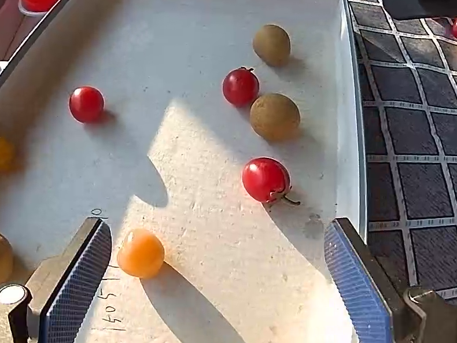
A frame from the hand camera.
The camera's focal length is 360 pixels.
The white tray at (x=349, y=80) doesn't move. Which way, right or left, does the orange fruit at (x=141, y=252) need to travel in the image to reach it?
right
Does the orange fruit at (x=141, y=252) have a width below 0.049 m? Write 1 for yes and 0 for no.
1
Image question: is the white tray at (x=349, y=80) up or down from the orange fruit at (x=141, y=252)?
up
